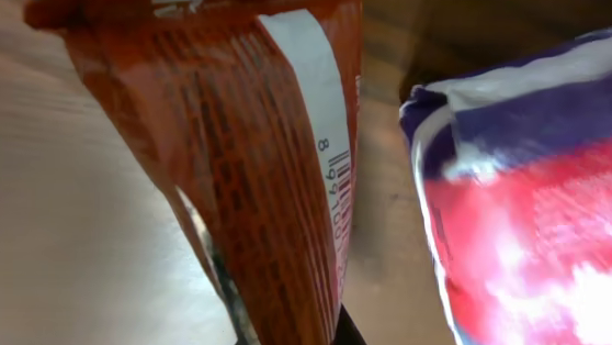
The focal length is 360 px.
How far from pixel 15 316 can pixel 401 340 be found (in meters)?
0.20

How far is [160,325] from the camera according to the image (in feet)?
0.58

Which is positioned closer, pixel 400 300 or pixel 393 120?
pixel 393 120

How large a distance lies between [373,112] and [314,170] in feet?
0.21

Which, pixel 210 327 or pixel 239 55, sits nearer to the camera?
pixel 239 55

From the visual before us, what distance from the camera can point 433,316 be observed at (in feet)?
0.63

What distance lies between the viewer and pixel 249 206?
68mm

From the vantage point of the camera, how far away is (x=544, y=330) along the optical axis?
0.12 m

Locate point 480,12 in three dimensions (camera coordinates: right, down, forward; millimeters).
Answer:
(58, -53, 120)

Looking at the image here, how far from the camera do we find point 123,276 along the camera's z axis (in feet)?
0.52

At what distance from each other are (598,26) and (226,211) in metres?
0.14

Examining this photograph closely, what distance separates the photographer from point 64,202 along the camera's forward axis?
0.452 feet

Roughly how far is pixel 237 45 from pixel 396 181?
3.71 inches

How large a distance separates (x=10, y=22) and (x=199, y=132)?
0.09 m

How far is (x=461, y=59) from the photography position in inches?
4.98

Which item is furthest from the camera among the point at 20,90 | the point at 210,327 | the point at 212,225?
the point at 210,327

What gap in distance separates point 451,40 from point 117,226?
14.7 centimetres

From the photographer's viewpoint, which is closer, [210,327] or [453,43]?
[453,43]

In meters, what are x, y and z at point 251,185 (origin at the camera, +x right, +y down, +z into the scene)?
(-0.011, 0.002, 0.069)

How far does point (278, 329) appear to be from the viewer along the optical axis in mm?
64

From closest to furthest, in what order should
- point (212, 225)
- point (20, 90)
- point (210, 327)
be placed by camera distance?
point (212, 225)
point (20, 90)
point (210, 327)

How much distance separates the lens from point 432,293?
183 millimetres

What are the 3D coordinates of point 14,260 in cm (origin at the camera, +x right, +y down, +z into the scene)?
(-12.7, 3.8, 14.9)
